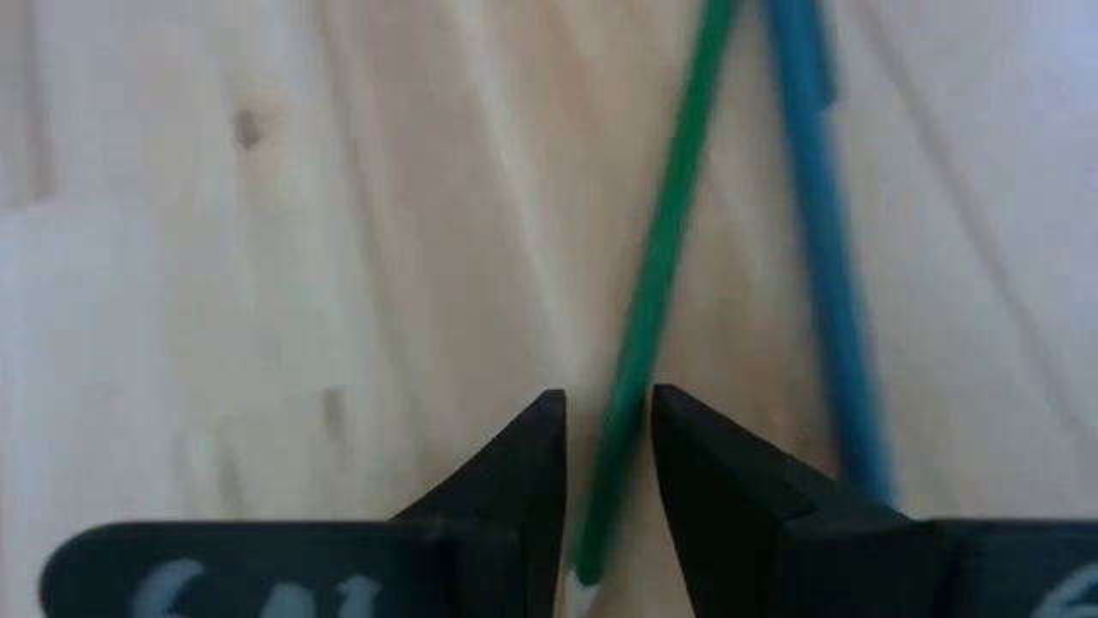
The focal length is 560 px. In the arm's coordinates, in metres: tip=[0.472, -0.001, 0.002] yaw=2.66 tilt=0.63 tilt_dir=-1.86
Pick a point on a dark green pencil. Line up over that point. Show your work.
Dark green pencil: pixel (661, 294)
Spot straight below the gripper: (605, 411)
Error right in the picture ≈ 0.013 m
Error up in the picture ≈ 0.023 m
Picture right, in the arm's axes = (cos(yaw), sin(yaw)) = (cos(2.66), sin(2.66)) = (-0.886, 0.463)
Picture up, in the arm's axes = (-sin(yaw), cos(yaw)) = (-0.463, -0.886)
Move = error right · picture right + error up · picture up = 0.013 · (-0.886, 0.463) + 0.023 · (-0.463, -0.886) = (-0.022, -0.014) m
New position = tip + move = (0.472, -0.001) + (-0.022, -0.014) = (0.450, -0.015) m
Distance to move = √((-0.022)² + (-0.014)²) = 0.026 m
Lined up to begin with (within 0.02 m)? 0.026 ≥ 0.02, so no
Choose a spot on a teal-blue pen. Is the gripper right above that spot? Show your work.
Teal-blue pen: pixel (824, 224)
Spot straight below the gripper: (605, 411)
Error right in the picture ≈ 0.046 m
Error up in the picture ≈ 0.037 m
Picture right, in the arm's axes = (cos(yaw), sin(yaw)) = (cos(2.66), sin(2.66)) = (-0.886, 0.463)
Picture up, in the arm's axes = (-sin(yaw), cos(yaw)) = (-0.463, -0.886)
Move = error right · picture right + error up · picture up = 0.046 · (-0.886, 0.463) + 0.037 · (-0.463, -0.886) = (-0.058, -0.011) m
New position = tip + move = (0.472, -0.001) + (-0.058, -0.011) = (0.414, -0.012) m
Distance to move = √((-0.058)² + (-0.011)²) = 0.059 m
Lined up (within 0.02 m)? 0.059 ≥ 0.02, so no
